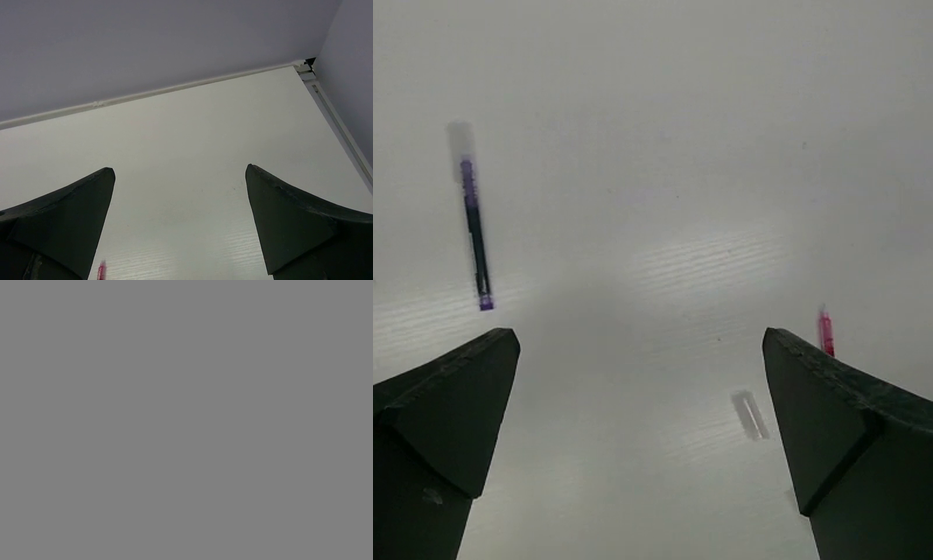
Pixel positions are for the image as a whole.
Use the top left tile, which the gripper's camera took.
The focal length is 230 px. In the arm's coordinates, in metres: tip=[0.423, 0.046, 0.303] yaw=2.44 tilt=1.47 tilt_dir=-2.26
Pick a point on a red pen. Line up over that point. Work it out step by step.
Red pen: at (100, 271)
Going straight down, the gripper lands at: (207, 246)
Gap right in the picture ≈ -0.175 m
Gap up in the picture ≈ -0.034 m
Picture right, in the arm's axes = (cos(yaw), sin(yaw)) = (cos(2.44), sin(2.44)) = (-0.764, 0.645)
Picture up, in the arm's axes = (-sin(yaw), cos(yaw)) = (-0.645, -0.764)
Move = gap right * picture right + gap up * picture up = -0.175 * (-0.764, 0.645) + (-0.034) * (-0.645, -0.764) = (0.156, -0.087) m
Target = tip + move = (0.423, 0.046) + (0.156, -0.087) = (0.579, -0.041) m
Distance to move = sqrt(0.156^2 + (-0.087)^2) = 0.179 m
Lined up before the move (within 0.02 m)? 0.179 >= 0.02, so no
